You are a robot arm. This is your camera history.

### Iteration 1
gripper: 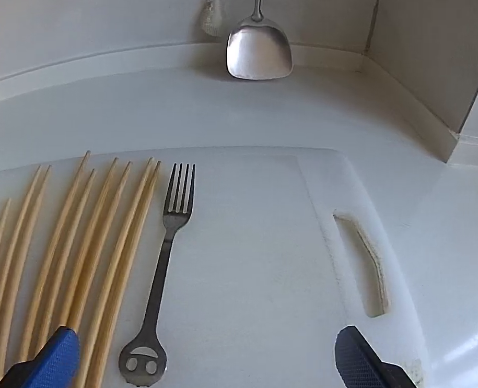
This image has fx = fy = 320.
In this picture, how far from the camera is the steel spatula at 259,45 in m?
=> 0.422 metres

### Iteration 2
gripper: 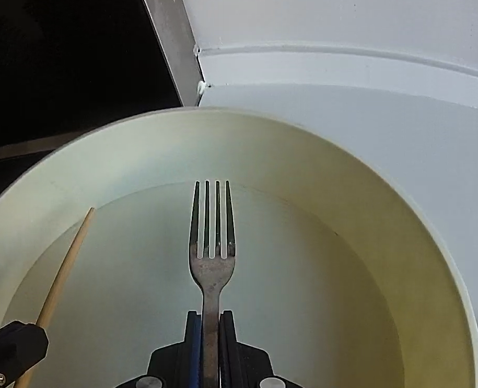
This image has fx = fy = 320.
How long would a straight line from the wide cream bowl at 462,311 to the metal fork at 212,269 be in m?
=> 0.110 metres
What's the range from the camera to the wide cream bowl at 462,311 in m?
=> 0.093 metres

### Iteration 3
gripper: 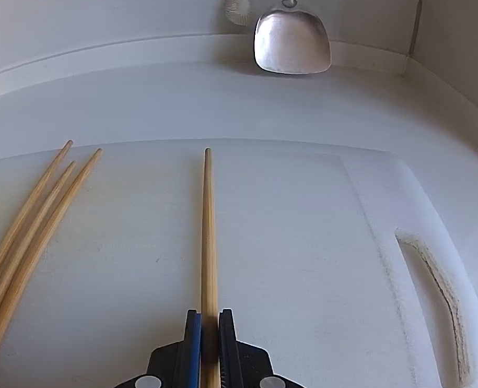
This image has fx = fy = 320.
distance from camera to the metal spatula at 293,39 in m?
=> 0.354 metres
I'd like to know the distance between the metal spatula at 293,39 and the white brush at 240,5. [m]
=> 0.095 metres
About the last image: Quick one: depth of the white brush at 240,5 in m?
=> 0.382 metres
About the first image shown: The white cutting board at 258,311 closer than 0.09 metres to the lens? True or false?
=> False
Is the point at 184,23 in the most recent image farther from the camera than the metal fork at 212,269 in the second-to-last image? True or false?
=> True
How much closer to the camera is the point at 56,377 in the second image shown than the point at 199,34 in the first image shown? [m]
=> 0.331 metres
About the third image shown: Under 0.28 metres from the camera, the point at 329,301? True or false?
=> True
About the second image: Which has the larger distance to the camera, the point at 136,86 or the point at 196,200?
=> The point at 136,86
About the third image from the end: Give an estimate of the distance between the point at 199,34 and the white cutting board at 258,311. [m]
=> 0.443 metres
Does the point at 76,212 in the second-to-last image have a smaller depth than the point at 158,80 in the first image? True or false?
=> True
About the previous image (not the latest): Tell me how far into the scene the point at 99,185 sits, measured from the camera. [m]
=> 0.206 metres
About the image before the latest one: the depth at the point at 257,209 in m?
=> 0.195 metres
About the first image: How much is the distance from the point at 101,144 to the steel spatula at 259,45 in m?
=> 0.256 metres
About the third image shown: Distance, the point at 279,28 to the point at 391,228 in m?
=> 0.280 metres
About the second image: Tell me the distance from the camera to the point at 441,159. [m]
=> 0.236 metres
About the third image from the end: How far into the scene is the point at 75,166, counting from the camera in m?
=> 0.286 metres
